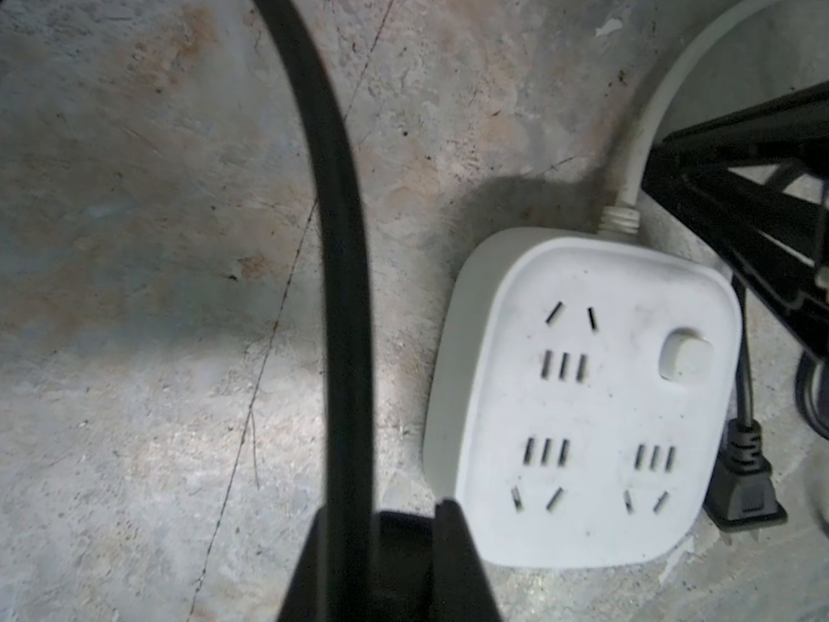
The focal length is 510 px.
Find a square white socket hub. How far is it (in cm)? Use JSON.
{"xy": [590, 332], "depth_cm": 15.2}
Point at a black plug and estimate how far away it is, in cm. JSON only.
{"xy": [740, 504], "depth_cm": 19.6}
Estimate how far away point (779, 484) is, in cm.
22.8
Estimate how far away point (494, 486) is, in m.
0.148
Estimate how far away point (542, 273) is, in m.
0.145
